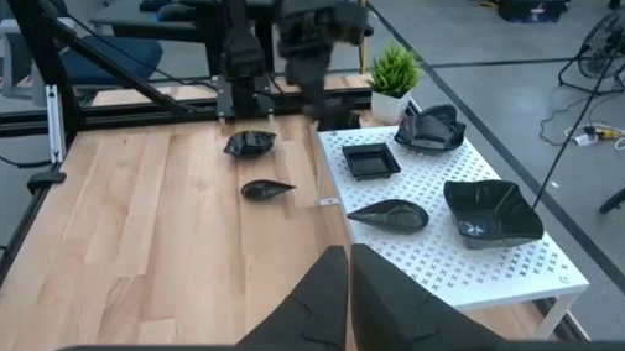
How far in front of the tool tip does the small square plate at x=373, y=164 sit along the gripper's pointing direction, ignoring sideways offset? A rough figure will do. Reply in plain English.
Answer:
The small square plate at x=373, y=164 is 16 inches ahead.
how far sideways is the small square plate at x=373, y=164 from the tool tip
A rough figure will do. Reply in plain English.
Answer:
3 inches to the right to line up with the small square plate at x=373, y=164.
